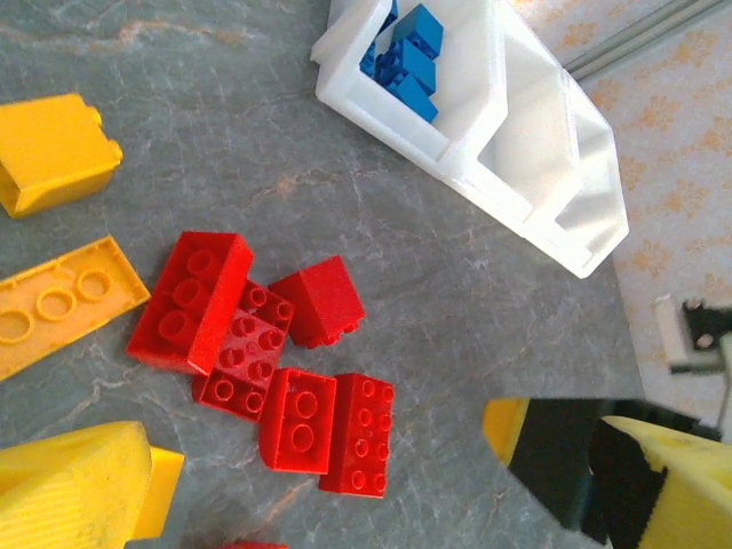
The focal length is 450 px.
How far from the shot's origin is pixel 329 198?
0.304 metres

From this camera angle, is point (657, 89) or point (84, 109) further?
point (657, 89)

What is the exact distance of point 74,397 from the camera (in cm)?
18.1

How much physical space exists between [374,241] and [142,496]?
245mm

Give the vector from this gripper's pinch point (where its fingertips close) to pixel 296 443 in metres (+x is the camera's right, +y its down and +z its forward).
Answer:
(-0.033, 0.048, 0.129)

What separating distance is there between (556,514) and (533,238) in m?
0.284

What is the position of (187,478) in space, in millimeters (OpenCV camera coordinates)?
(-78, 92, 201)

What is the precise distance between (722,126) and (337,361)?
2.178ft

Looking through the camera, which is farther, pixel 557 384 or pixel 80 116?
pixel 557 384

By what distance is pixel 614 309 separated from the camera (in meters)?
0.606

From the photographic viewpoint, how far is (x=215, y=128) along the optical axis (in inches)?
10.14

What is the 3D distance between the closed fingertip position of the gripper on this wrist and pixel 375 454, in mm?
167

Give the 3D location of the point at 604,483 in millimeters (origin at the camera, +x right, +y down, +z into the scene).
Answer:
(48, 40, 87)

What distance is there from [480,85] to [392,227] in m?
0.129

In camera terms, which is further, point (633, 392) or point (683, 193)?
point (683, 193)

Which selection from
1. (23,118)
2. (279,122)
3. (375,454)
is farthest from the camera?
(279,122)

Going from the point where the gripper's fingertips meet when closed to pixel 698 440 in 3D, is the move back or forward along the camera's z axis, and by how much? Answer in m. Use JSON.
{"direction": "back", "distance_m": 0.018}

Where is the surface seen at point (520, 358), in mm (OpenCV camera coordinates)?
(148, 77, 414)

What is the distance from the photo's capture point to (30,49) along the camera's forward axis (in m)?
0.203

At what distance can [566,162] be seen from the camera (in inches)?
16.00

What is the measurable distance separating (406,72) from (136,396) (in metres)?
0.291

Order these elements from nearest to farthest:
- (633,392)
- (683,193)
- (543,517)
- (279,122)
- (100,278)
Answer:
(100,278)
(279,122)
(543,517)
(633,392)
(683,193)

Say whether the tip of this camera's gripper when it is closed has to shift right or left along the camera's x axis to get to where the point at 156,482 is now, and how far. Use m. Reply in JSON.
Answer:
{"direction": "left", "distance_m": 0.080}

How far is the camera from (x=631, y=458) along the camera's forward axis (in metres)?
0.078

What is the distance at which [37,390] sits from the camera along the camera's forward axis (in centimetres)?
17.3

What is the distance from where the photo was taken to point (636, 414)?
189mm

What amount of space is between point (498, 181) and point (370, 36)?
162 mm
